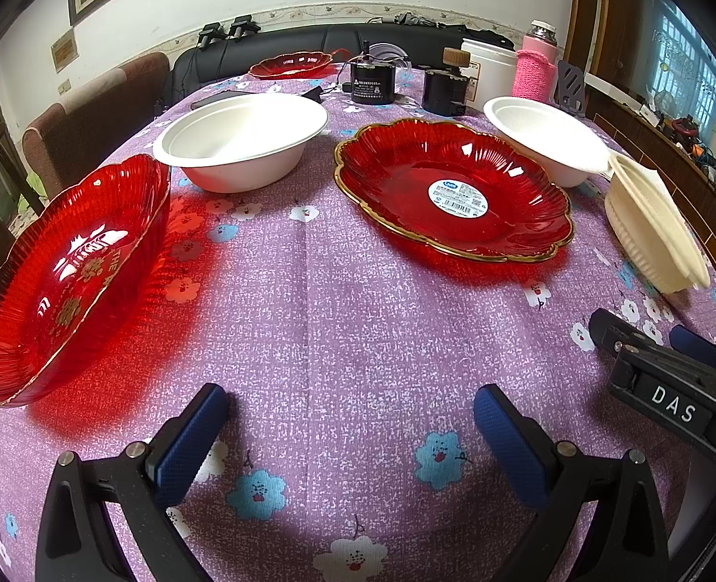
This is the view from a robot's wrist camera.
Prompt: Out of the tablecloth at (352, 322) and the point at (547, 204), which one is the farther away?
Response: The point at (547, 204)

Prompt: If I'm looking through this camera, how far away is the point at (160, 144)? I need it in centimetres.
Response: 15.3 centimeters

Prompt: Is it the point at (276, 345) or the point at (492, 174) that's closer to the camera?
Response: The point at (276, 345)

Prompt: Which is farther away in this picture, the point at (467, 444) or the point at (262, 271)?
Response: The point at (262, 271)

